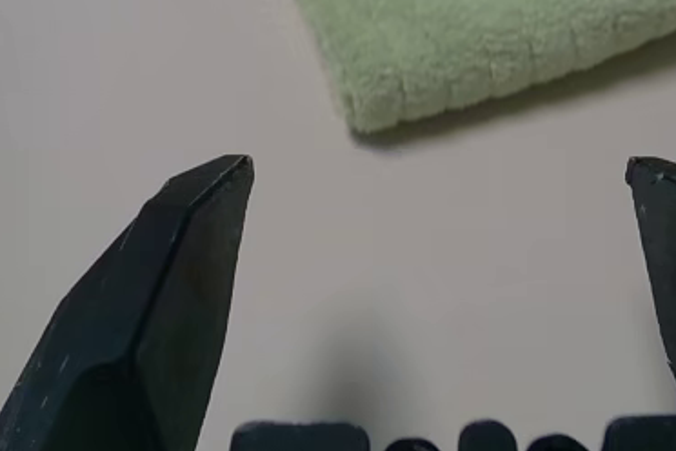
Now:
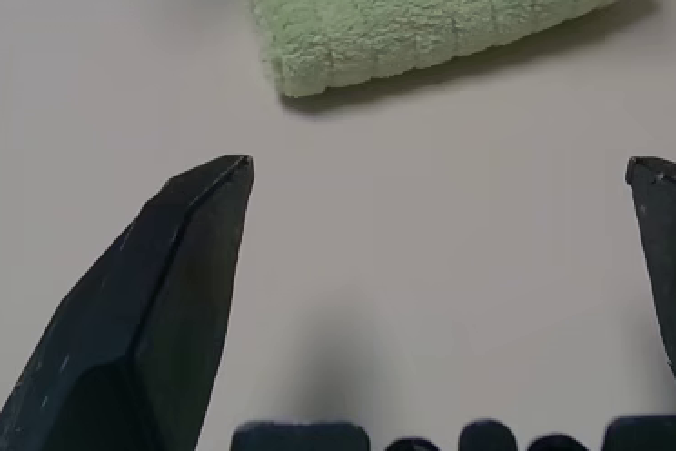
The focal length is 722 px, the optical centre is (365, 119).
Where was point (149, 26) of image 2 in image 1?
[221, 58]
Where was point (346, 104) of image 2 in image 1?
[419, 136]
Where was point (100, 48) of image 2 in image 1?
[174, 82]
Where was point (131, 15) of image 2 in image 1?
[203, 47]
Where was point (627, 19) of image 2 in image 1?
out of view
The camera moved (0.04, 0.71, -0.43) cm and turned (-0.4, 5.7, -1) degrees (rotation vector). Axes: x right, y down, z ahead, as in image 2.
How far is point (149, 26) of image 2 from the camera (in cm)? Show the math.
Same point in image 1: (221, 58)
Lens distortion: small
With the camera's turn undone = (221, 58) rotated by (0.4, -5.7, 1) degrees = (146, 48)
Disparity in y = 48 − 26 = 22 px
Pixels from centre = 48 − 119 = -71 px
Depth = (focal length × move down − pixels from centre × move ahead) ÷ disparity = (722 × 0.71 − (-71) × (-0.43)) ÷ 22 = (512.62 − 30.53) ÷ 22 = 482.09 ÷ 22 = 21.9 cm
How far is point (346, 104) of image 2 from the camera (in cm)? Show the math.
Same point in image 1: (419, 136)
Lens distortion: small
With the camera's turn undone = (419, 136) rotated by (0.4, -5.7, 1) degrees = (347, 131)
Disparity in y = 131 − 104 = 27 px
Pixels from centre = 131 − 119 = 12 px
Depth = (focal length × move down − pixels from centre × move ahead) ÷ disparity = (722 × 0.71 − 12 × (-0.43)) ÷ 27 = (512.62 − (-5.16)) ÷ 27 = 517.78 ÷ 27 = 19.2 cm
